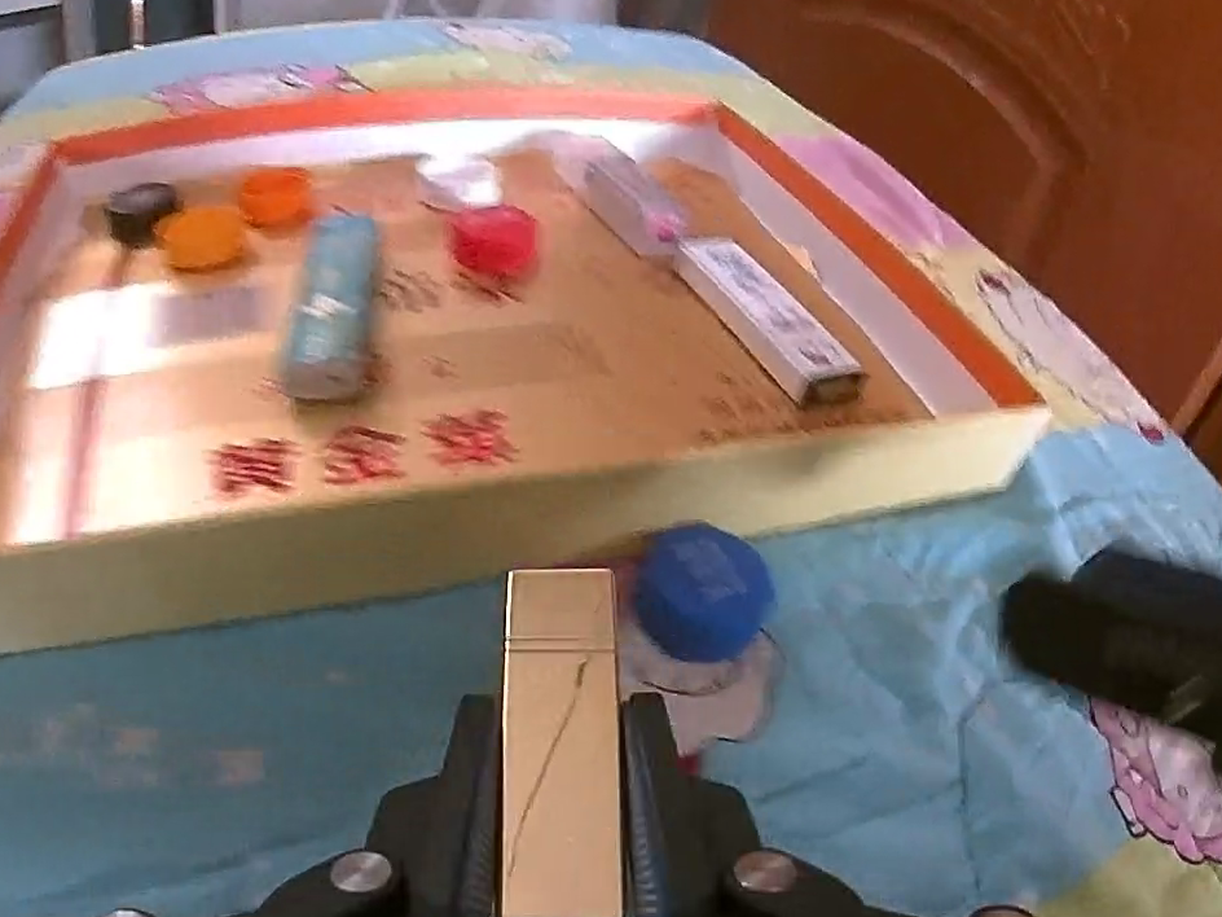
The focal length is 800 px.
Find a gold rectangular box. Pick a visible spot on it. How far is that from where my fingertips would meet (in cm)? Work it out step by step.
Where the fingertips would meet: pixel (564, 719), depth ≈ 13.1 cm
Gold rectangular box: pixel (559, 749), depth ≈ 11.1 cm
Ahead = object depth - fingertip depth = 11.1 - 13.1 = -2.0 cm
Right of the fingertips ≈ -0.1 cm
Down from the fingertips ≈ -0.1 cm
Straight-line distance = sqrt(ahead^2 + right^2 + down^2) = sqrt((-2.0)^2 + (-0.1)^2 + (-0.1)^2) = 2.0 cm
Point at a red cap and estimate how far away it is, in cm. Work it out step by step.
Pixel: (492, 240)
Opposite edges: (451, 241), (536, 241)
Apparent size = 536 - 451 = 85 px
Physical size ≈ 2.8 cm
Distance from the camera = focal length * physical size / apparent size = 800 * 2.8 / 85 = 26.4 cm
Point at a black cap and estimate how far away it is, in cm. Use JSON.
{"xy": [143, 205], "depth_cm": 25.0}
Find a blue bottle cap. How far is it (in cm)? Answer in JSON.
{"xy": [699, 584], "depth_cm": 16.3}
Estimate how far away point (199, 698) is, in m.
0.144
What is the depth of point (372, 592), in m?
0.163
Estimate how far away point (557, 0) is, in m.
1.222
